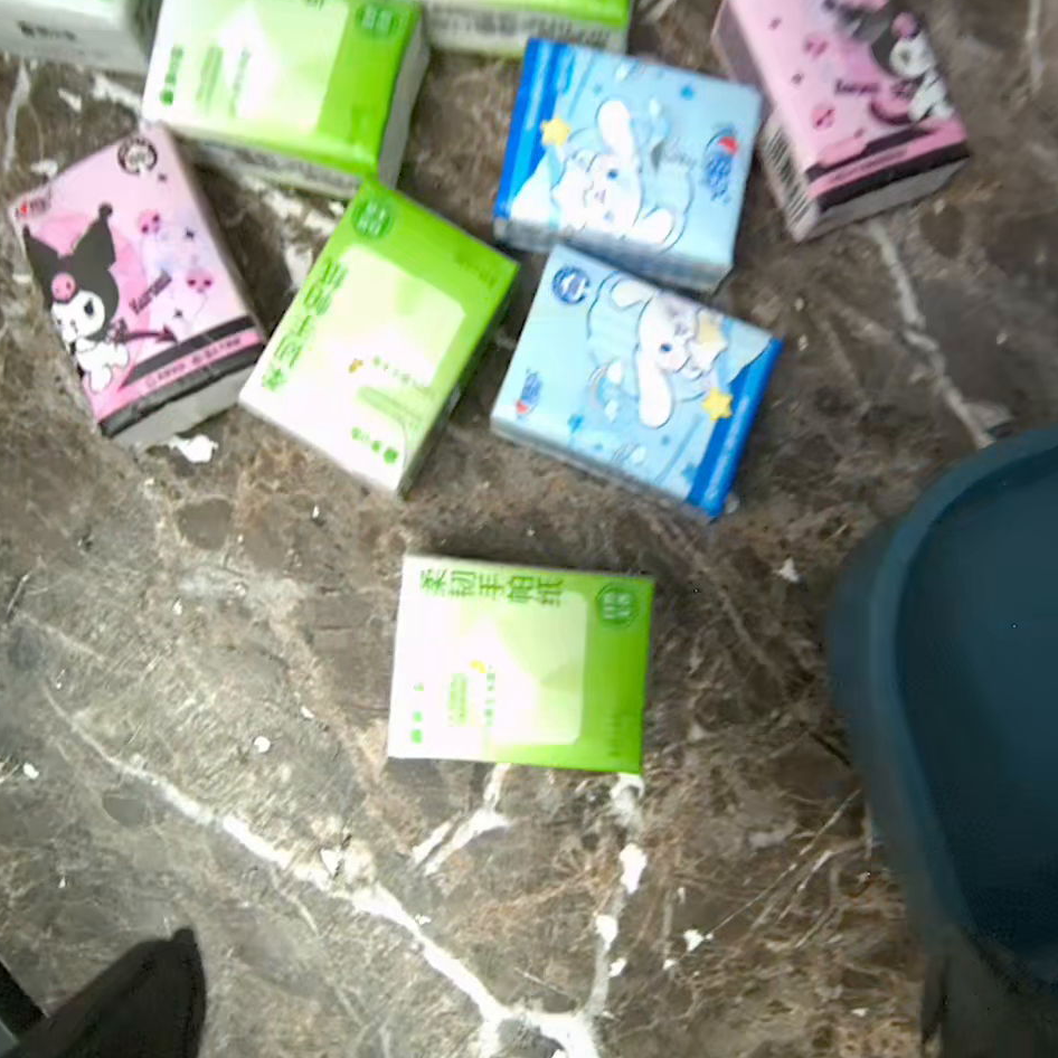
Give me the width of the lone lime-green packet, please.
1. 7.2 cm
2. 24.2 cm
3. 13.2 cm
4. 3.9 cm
1.
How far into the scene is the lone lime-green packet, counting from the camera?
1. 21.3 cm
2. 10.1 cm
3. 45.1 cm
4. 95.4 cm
1.
